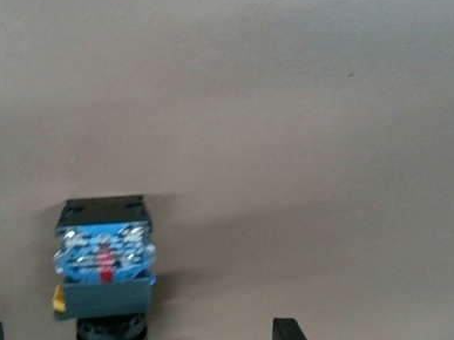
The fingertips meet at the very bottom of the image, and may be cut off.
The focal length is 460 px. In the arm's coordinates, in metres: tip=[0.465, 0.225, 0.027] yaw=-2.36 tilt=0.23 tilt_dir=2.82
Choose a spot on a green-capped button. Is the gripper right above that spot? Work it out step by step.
Green-capped button: at (106, 331)
Spot straight below the gripper: (140, 314)
Gap right in the picture ≈ -0.013 m
Gap up in the picture ≈ -0.006 m
Picture right, in the arm's axes = (cos(yaw), sin(yaw)) = (cos(-2.36), sin(-2.36)) = (-0.710, -0.704)
Picture up, in the arm's axes = (-sin(yaw), cos(yaw)) = (0.704, -0.710)
Move = gap right × picture right + gap up × picture up = -0.013 × (-0.710, -0.704) + (-0.006) × (0.704, -0.710) = (0.005, 0.013) m
Target = tip + move = (0.465, 0.225) + (0.005, 0.013) = (0.470, 0.238) m
Distance to move = √(0.005² + 0.013²) = 0.014 m
Lined up (within 0.02 m)? 0.014 < 0.02, so yes
